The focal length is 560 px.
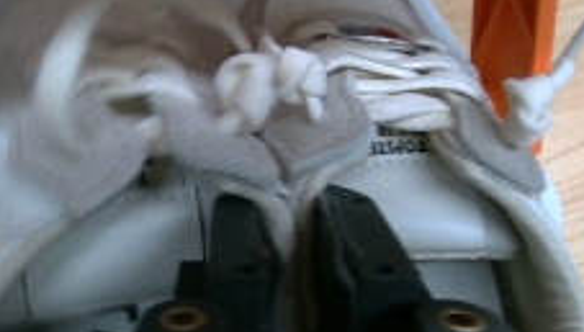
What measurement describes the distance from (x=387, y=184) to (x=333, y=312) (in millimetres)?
35

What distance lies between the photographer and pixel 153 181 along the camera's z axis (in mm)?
96

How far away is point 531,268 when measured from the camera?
10.8cm

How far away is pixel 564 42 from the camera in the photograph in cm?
24.8

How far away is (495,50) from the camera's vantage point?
0.20 m

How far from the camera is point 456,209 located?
0.359 ft

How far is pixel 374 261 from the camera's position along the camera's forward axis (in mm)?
80

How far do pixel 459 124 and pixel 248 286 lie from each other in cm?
5.9

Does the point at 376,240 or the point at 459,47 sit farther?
the point at 459,47

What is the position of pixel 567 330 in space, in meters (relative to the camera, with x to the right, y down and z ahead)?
(0.048, 0.029, 0.101)

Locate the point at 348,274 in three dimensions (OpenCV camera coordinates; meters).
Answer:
(0.008, 0.015, 0.080)

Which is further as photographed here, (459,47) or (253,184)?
(459,47)

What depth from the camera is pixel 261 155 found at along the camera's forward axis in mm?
96

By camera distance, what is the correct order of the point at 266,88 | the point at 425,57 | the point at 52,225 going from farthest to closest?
the point at 425,57
the point at 266,88
the point at 52,225

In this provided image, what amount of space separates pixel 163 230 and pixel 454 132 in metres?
0.06

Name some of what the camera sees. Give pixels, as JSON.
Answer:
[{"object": "beige shoe", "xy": [204, 124]}]

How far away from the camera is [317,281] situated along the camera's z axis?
3.55 inches
